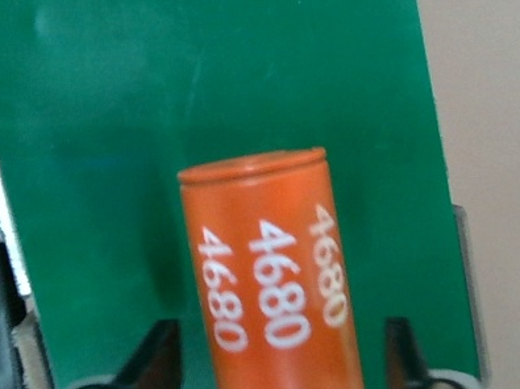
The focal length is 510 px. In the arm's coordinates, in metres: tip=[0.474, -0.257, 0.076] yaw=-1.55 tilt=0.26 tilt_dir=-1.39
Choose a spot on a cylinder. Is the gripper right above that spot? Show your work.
Cylinder: pixel (274, 293)
Where the gripper would land: (284, 341)
Gap right in the image ≈ -0.007 m
Gap up in the image ≈ 0.024 m
Image right, in the arm's axes = (cos(yaw), sin(yaw)) = (cos(-1.55), sin(-1.55)) = (0.021, -1.000)
Image up, in the arm's axes = (-sin(yaw), cos(yaw)) = (1.000, 0.021)
Move = gap right × image right + gap up × image up = -0.007 × (0.021, -1.000) + 0.024 × (1.000, 0.021) = (0.024, 0.008) m
Target = tip + move = (0.474, -0.257) + (0.024, 0.008) = (0.498, -0.249) m
Distance to move = √(0.024² + 0.008²) = 0.025 m
Lined up (within 0.02 m)? 0.025 ≥ 0.02, so no
